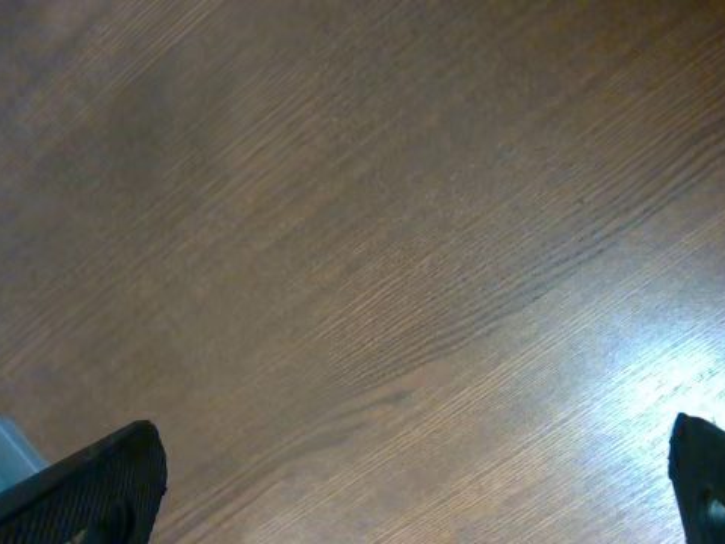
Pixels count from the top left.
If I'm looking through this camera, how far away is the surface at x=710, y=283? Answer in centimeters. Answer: approximately 29.3 cm
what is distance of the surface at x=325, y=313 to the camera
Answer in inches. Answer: approximately 12.9 in
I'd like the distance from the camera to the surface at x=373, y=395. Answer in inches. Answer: approximately 12.9 in
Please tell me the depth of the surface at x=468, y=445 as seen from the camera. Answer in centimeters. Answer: approximately 32.3 cm
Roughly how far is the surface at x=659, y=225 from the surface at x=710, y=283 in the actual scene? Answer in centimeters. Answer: approximately 4.9 cm
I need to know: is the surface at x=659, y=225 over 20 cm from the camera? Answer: yep
